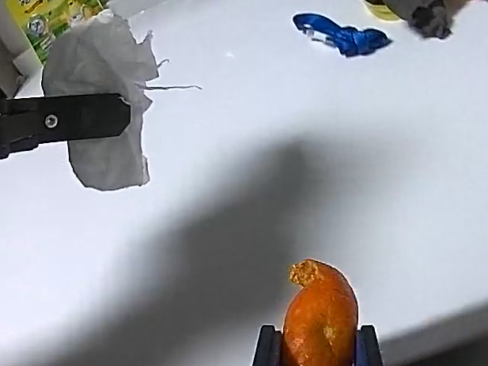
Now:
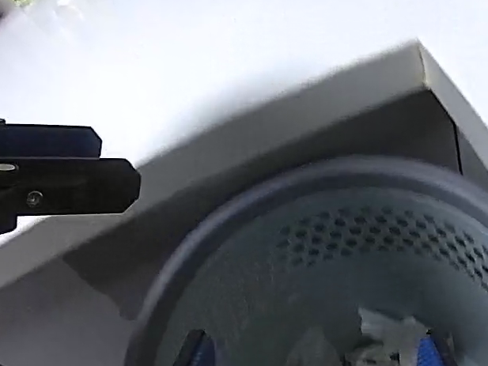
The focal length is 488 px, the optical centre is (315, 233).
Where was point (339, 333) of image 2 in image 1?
out of view
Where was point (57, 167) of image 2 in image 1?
moved
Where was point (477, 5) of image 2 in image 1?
out of view
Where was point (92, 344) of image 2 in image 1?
out of view
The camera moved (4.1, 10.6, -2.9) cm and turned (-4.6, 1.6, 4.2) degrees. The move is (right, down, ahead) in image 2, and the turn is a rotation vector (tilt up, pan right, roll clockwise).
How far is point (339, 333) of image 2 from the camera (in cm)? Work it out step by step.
In image 1: out of view, so can't triangulate
Depth by eye ≈ 44.9 cm
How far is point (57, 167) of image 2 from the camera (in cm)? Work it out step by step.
In image 1: it moved, so can't triangulate
Depth by eye ≈ 13.7 cm
